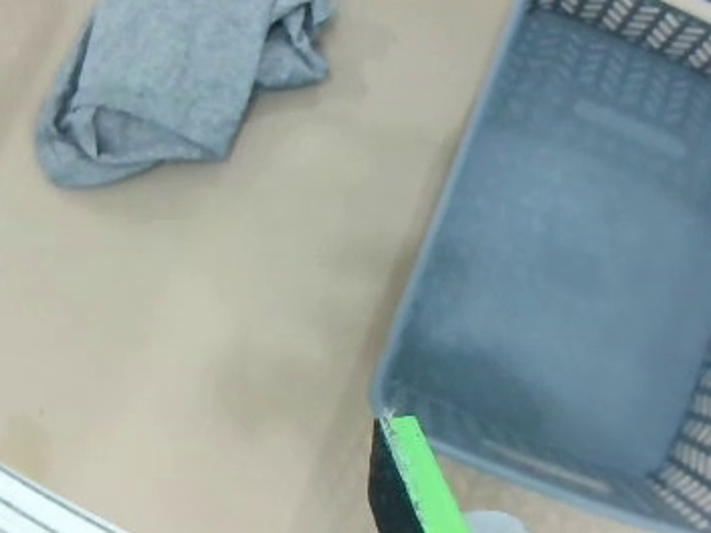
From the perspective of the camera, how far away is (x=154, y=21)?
464mm

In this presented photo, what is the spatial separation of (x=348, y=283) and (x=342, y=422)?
0.092 m

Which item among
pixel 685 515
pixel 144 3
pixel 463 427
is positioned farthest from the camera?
pixel 144 3

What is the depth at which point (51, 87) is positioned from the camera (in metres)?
0.489

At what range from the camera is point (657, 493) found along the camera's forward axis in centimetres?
42.2

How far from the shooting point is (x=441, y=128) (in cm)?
48.4

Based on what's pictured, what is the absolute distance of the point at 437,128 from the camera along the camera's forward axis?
484 mm

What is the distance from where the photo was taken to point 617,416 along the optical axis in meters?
0.463

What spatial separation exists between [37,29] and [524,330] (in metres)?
0.415

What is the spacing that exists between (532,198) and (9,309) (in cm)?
37.4

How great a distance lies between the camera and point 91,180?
0.484 meters

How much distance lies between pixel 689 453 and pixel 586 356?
9.5cm

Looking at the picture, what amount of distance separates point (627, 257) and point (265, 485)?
28.5 centimetres

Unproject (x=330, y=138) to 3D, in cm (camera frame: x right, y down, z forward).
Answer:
(-1.6, -8.6, 48.7)

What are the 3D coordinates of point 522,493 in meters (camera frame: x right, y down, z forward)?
(0.112, 0.151, 0.468)

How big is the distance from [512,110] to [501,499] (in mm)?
259

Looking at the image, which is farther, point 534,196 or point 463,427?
point 534,196

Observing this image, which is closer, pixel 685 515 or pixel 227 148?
pixel 685 515

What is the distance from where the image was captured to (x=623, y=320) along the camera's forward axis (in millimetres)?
467

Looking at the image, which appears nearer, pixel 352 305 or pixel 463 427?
pixel 463 427

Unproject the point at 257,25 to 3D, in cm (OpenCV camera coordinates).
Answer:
(-6.2, -15.5, 45.3)

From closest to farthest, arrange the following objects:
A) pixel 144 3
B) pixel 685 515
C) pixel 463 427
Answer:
pixel 685 515, pixel 463 427, pixel 144 3

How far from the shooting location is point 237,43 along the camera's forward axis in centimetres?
45.6
